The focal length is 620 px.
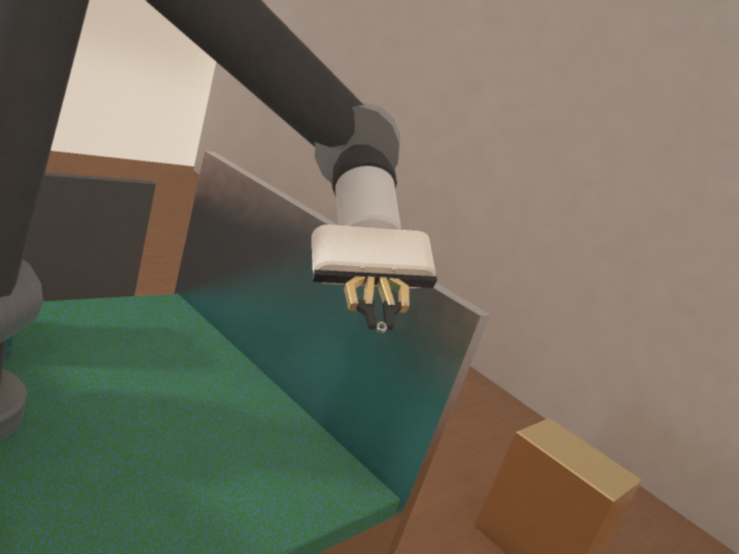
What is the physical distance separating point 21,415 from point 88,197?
1.810ft

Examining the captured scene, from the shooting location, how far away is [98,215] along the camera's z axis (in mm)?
1161

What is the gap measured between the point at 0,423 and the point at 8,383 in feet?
0.22

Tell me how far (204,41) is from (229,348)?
53.4cm

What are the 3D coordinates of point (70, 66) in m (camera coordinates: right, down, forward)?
(-0.273, -0.193, 0.563)

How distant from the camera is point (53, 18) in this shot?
51.9 centimetres

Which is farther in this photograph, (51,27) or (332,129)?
(332,129)

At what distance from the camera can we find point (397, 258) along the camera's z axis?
64.9 cm

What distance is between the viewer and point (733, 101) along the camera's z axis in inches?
98.09

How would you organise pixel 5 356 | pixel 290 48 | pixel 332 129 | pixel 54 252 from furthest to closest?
pixel 54 252, pixel 5 356, pixel 332 129, pixel 290 48

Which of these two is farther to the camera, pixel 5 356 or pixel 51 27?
pixel 5 356

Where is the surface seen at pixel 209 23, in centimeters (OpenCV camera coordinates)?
(-15.2, -24.0, 58.2)

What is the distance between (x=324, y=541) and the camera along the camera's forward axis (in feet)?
2.26

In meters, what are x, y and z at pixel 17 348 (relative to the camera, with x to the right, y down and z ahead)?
(-0.475, 0.096, 0.829)

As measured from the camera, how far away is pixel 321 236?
648 millimetres

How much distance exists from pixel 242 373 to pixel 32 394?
0.29 meters

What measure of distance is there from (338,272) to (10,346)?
1.543 ft

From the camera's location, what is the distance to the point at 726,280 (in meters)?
2.52

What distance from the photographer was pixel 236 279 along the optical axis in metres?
1.00

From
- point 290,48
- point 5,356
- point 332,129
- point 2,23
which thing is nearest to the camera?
point 2,23

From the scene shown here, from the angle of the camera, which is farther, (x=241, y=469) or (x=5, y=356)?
(x=5, y=356)

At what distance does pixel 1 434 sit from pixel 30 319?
12.5 cm

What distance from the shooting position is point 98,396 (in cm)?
78.7
